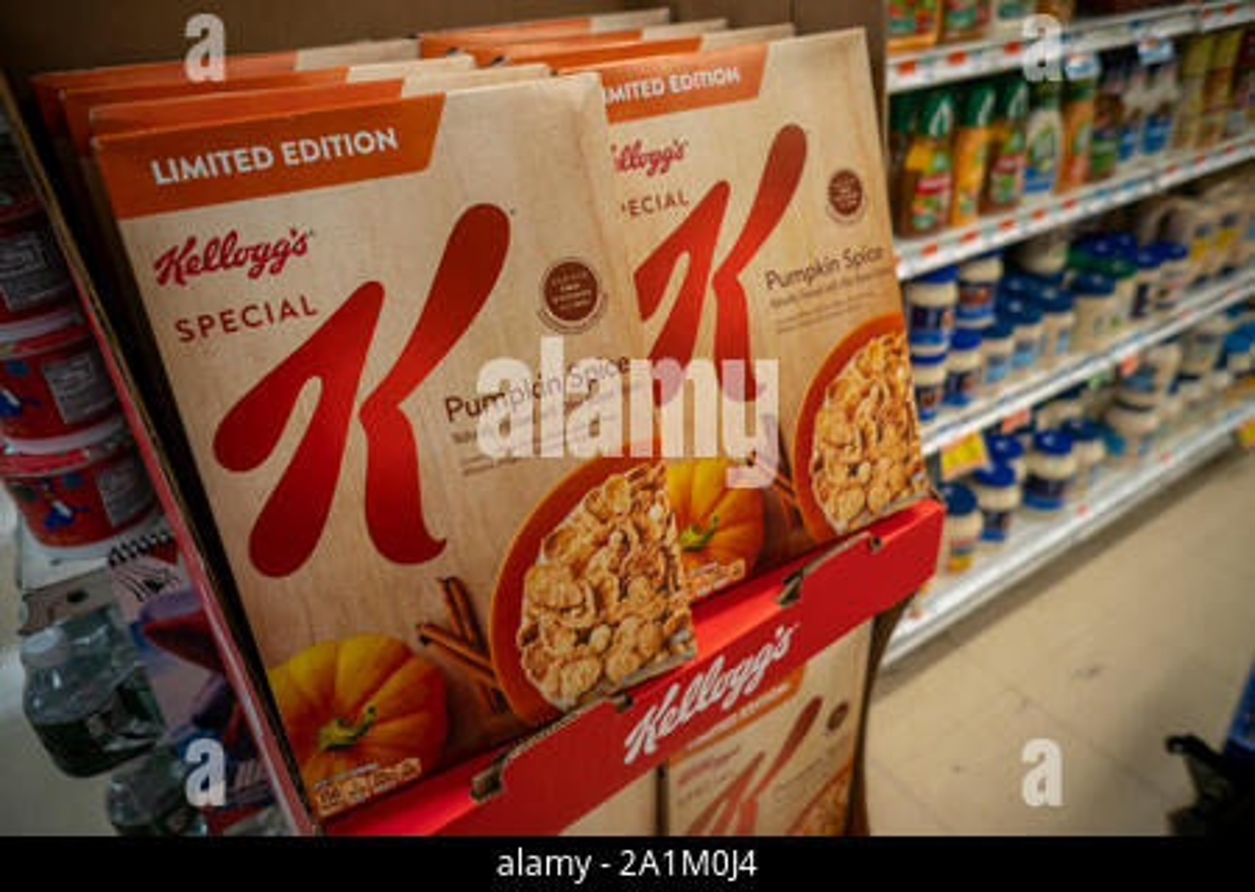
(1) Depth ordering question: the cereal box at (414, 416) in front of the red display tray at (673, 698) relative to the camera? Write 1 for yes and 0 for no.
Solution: 1
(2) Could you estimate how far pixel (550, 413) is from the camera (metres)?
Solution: It's about 0.392 m away.
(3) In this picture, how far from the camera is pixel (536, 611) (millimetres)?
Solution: Estimated at 404 mm.
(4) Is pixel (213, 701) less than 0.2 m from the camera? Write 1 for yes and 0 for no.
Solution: 0
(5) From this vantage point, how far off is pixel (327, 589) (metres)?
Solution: It's 0.367 m away.
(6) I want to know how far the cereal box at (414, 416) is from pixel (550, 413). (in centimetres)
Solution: Approximately 5.9 cm.
